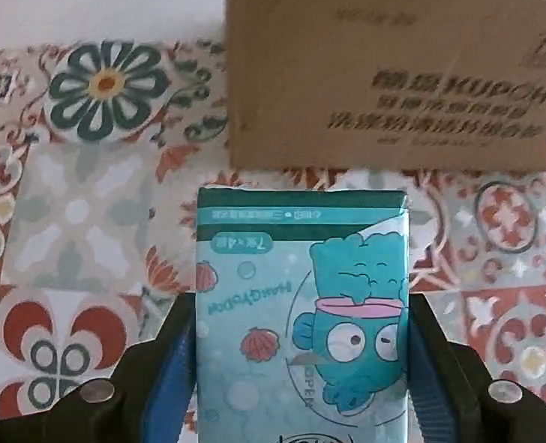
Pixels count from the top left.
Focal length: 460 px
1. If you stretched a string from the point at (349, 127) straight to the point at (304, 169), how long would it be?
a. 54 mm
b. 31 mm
a
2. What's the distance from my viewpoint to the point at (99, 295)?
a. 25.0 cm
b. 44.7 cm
a
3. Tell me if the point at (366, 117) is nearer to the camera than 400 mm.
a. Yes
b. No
a
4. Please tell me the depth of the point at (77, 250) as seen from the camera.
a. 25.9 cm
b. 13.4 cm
a
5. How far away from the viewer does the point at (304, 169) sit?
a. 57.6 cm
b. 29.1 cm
b
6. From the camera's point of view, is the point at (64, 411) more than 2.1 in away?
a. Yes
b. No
a
